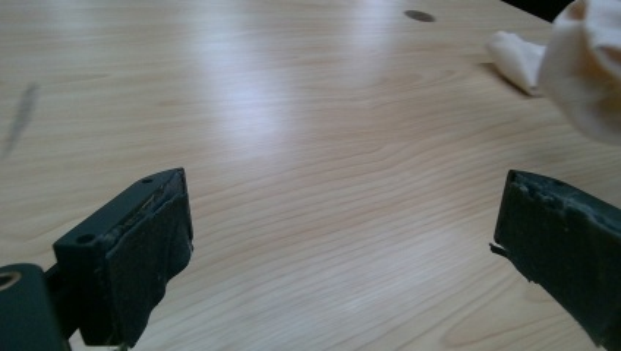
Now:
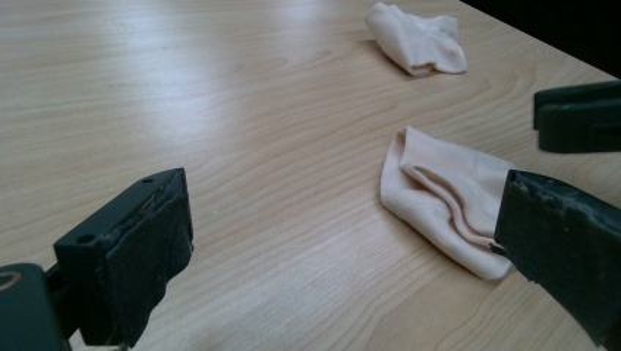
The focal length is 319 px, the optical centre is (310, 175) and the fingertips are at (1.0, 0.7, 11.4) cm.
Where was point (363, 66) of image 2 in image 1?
[484, 85]
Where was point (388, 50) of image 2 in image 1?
[508, 72]
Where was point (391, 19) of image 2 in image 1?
[513, 46]
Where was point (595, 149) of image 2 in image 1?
out of view
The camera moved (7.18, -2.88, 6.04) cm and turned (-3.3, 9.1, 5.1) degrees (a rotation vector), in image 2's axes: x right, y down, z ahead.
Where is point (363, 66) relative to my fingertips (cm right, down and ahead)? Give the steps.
Match in image 1: (484, 85)
Lens distortion: small
Without the rotation = (484, 85) rotated by (3.3, -9.1, -5.1) degrees = (417, 59)
Shift in x = 417 - 363 = 54 px
Pixels from centre = 417 - 310 = 107 px
Depth = (focal length * move right - pixels from centre * move ahead) / shift = (319 * 7.18 - 107 * 6.04) / 54 = (2290.42 - 646.28) / 54 = 1644.14 / 54 = 30.4 cm
Right of the camera = (x - centre x) * depth / focal length = (363 - 310) * 30.4 / 319 = 5.1 cm
Down from the camera = (y - centre y) * depth / focal length = (66 - 175) * 30.4 / 319 = -10.4 cm
From the fingertips = (right, down, depth) - fingertips = (5.1, -10.4, 30.4) - (1.0, 0.7, 11.4) = (4.1, -11.1, 19.0) cm
Is that point where the fingertips would close? no
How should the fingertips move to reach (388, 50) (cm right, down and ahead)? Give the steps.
Match in image 1: (508, 72)
Lens distortion: small
Without the rotation = (508, 72) rotated by (3.3, -9.1, -5.1) degrees = (437, 46)
Shift in x = 437 - 388 = 49 px
Pixels from centre = 437 - 310 = 127 px
Depth = (focal length * move right - pixels from centre * move ahead) / shift = (319 * 7.18 - 127 * 6.04) / 49 = (2290.42 - 767.08) / 49 = 1523.34 / 49 = 31.1 cm
Right of the camera ~ 7.6 cm
Down from the camera ~ -12.3 cm
From the fingertips = (right, down, depth) - fingertips = (7.6, -12.3, 31.1) - (1.0, 0.7, 11.4) = (6.6, -13.0, 19.7) cm
Is that point where the fingertips would close? no
